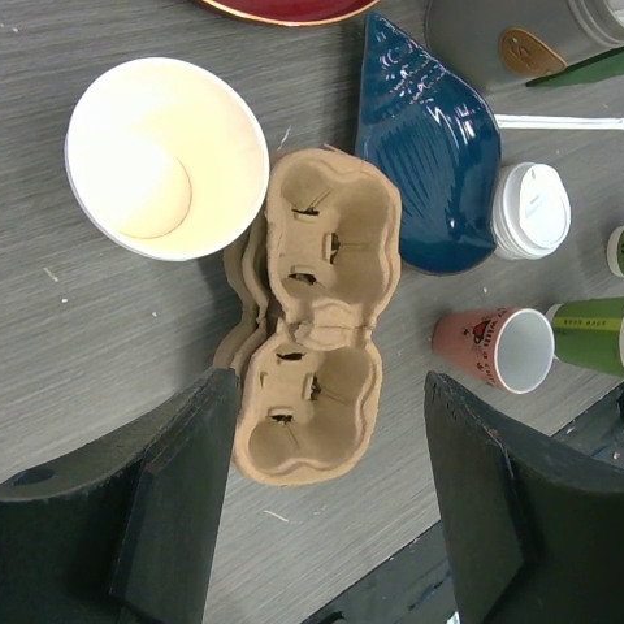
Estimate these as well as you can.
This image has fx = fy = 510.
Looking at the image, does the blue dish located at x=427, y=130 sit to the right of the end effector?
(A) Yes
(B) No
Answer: (A) Yes
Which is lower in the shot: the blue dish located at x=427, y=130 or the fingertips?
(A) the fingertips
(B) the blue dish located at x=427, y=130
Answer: (A) the fingertips
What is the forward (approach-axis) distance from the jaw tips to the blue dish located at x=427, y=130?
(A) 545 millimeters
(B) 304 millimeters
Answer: (B) 304 millimeters
